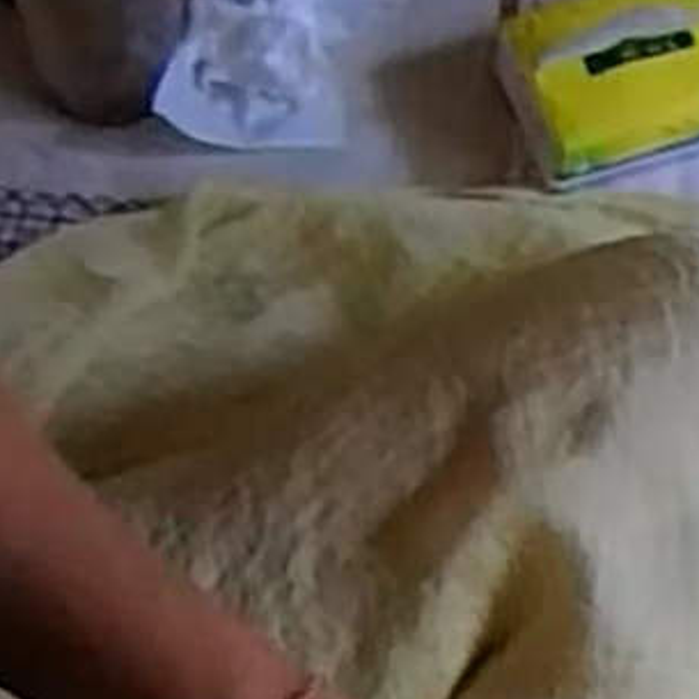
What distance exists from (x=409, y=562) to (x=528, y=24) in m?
0.38

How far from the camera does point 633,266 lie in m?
0.60

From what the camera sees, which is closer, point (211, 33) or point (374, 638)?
point (374, 638)

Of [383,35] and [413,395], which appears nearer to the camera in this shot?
[413,395]

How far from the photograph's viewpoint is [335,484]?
0.59 m

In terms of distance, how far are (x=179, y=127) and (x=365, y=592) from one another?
1.326 feet

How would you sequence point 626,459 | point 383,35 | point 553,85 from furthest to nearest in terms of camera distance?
point 383,35, point 553,85, point 626,459

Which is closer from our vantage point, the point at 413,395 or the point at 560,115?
the point at 413,395

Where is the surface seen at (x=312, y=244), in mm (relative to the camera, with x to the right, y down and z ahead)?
(-18, -53, 830)

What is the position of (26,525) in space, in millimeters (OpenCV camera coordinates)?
(-86, 47, 440)

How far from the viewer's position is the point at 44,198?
2.879ft

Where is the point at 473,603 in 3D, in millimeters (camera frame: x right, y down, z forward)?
(42, 87, 562)

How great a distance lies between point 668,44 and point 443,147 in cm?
13.6

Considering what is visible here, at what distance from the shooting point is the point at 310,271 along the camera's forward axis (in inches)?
32.69

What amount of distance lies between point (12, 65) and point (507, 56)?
297 mm

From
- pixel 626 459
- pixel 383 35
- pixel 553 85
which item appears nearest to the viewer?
pixel 626 459

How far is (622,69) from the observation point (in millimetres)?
829

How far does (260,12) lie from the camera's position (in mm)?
880

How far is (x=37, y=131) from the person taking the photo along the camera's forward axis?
0.91 m

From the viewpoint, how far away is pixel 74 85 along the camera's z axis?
0.85 meters

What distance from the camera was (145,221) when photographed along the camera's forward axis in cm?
84.9

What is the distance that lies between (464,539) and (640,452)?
6.6 centimetres

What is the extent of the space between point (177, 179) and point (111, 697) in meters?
0.48
